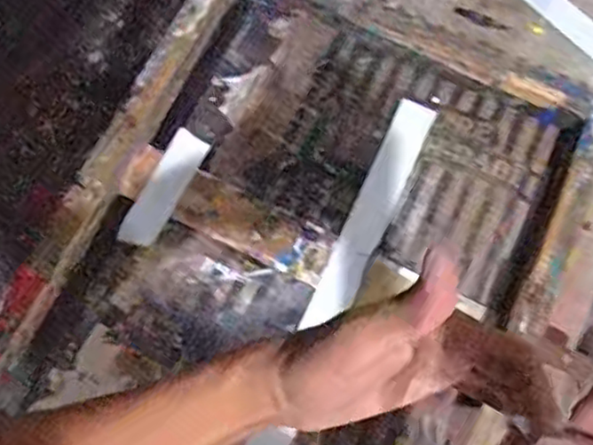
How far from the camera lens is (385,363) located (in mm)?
333

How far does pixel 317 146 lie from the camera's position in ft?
2.40

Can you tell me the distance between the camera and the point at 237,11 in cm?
75.5

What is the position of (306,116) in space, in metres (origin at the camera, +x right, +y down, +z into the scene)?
(0.011, -0.114, 0.741)

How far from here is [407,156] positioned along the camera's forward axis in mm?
727

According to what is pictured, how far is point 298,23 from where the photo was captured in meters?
0.76

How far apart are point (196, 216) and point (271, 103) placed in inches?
5.86

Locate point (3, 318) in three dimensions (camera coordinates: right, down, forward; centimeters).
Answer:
(-26.1, 8.5, 61.2)

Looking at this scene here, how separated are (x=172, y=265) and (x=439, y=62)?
0.35 meters

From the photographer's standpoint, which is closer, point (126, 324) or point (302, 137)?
point (126, 324)

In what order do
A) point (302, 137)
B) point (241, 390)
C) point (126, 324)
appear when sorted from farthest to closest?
point (302, 137) → point (126, 324) → point (241, 390)

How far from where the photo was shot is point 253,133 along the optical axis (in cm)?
73.0

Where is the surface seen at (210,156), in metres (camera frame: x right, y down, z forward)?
(-0.090, -0.069, 0.719)

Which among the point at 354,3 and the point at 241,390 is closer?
the point at 241,390

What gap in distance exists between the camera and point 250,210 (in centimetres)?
70.3

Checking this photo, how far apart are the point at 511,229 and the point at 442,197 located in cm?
7.7

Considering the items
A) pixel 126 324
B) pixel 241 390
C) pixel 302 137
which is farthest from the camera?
pixel 302 137

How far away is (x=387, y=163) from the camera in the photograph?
0.72m

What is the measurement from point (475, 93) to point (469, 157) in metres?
0.08

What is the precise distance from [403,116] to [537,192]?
160 mm

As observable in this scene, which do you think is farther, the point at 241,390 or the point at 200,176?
the point at 200,176

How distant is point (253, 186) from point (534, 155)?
0.30m

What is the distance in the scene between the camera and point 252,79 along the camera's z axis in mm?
748
